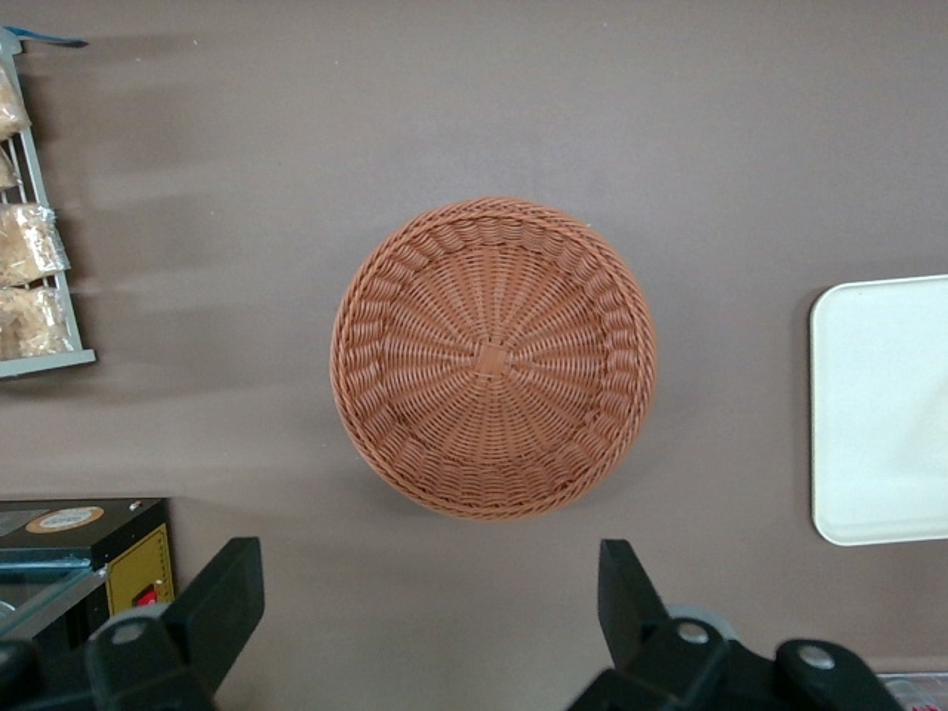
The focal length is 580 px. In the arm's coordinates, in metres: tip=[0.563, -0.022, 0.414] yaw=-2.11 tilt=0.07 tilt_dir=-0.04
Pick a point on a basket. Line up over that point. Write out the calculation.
Basket: at (492, 359)
Going straight down, the gripper lands at: (478, 375)
Offset right in the image: about 0.014 m
Offset up in the image: about 0.015 m
Image right, in the arm's axes = (cos(yaw), sin(yaw)) = (cos(-2.11), sin(-2.11)) = (-0.513, -0.858)
Image up, in the arm's axes = (-sin(yaw), cos(yaw)) = (0.858, -0.513)
Move = offset right * image right + offset up * image up = 0.014 * (-0.513, -0.858) + 0.015 * (0.858, -0.513) = (0.006, -0.020) m
Target = tip + move = (0.563, -0.022) + (0.006, -0.020) = (0.569, -0.042) m
Distance to move = sqrt(0.006^2 + (-0.020)^2) = 0.021 m
Lined up to begin with (within 0.02 m)? 0.021 >= 0.02, so no
